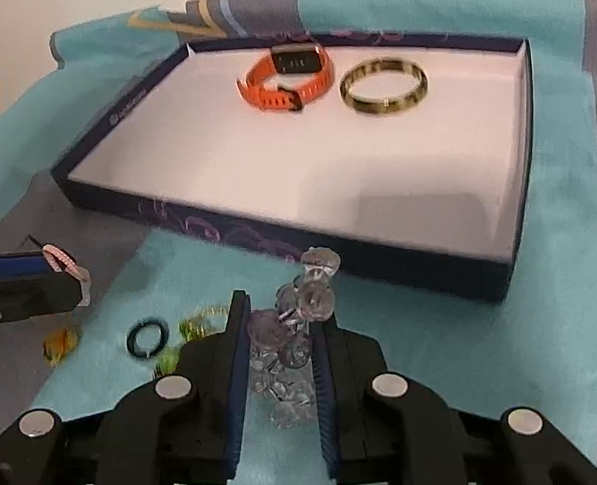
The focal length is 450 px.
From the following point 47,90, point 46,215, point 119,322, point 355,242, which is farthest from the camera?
point 47,90

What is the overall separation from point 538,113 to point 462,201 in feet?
0.310

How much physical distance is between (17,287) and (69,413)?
3.00 inches

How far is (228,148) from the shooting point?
0.295 m

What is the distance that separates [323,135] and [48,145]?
28.3 cm

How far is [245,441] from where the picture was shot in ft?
0.550

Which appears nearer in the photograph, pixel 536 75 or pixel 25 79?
pixel 536 75

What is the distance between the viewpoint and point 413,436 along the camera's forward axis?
69 millimetres

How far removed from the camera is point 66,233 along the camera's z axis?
0.929 ft

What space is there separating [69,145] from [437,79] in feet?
1.072

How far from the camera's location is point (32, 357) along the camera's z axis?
0.218 m

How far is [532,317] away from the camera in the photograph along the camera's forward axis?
170 millimetres

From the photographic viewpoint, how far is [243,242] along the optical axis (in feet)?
0.743

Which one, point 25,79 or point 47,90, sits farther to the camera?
point 25,79

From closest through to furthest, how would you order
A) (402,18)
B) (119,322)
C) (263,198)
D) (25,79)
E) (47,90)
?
1. (119,322)
2. (263,198)
3. (402,18)
4. (47,90)
5. (25,79)

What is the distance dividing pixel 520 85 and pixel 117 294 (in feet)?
0.949

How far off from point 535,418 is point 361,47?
29.7cm

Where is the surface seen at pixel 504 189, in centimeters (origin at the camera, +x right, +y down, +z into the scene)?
(10.9, -2.6, 21.6)

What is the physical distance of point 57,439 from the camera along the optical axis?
0.065 metres

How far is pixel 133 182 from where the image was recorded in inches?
11.72

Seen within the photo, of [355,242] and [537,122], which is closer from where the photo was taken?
[355,242]

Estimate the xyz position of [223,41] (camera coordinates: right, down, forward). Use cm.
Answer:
(-6.5, -17.6, 35.8)

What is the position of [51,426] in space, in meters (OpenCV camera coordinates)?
(-0.044, 0.035, 0.067)
